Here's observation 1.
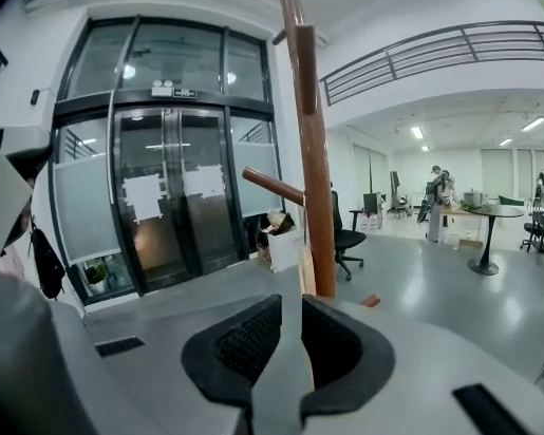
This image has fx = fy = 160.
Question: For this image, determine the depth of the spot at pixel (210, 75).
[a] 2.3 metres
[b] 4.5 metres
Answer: a

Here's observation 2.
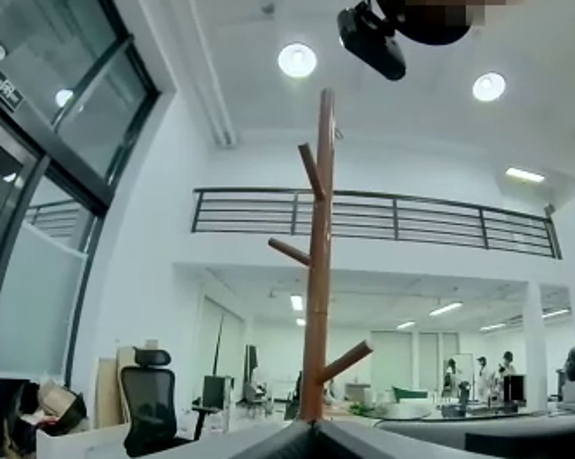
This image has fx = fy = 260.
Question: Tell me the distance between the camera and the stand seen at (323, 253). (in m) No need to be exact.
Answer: 0.4 metres

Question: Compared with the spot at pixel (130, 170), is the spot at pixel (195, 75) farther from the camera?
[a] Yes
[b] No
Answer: a

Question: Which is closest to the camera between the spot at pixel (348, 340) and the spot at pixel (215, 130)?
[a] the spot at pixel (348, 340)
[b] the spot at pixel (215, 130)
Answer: b

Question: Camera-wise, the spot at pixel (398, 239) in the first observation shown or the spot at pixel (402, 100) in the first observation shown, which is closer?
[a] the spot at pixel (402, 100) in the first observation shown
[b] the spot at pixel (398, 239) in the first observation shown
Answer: a

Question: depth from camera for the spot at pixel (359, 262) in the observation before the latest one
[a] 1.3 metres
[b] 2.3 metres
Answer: b

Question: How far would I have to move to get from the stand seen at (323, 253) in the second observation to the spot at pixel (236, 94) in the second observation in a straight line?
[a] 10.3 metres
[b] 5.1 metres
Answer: b

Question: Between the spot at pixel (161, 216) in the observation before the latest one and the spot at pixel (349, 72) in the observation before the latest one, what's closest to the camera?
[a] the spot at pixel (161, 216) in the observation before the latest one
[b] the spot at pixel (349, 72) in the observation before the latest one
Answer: a

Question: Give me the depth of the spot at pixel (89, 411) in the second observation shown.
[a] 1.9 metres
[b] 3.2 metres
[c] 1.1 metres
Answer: a

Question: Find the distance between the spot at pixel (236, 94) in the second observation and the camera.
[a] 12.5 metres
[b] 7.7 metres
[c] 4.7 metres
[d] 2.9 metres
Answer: c

